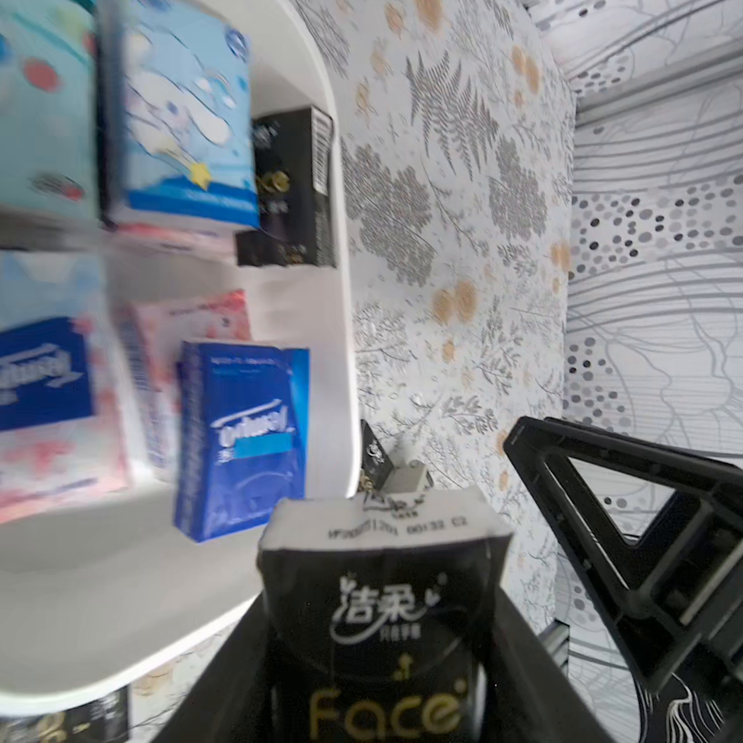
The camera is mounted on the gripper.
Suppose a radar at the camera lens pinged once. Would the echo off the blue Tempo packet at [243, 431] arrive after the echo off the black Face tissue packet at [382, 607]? yes
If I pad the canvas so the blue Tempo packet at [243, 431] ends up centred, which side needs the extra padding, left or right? left
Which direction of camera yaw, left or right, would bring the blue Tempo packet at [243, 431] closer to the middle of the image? left
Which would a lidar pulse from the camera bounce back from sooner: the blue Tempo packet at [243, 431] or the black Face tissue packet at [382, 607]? the black Face tissue packet
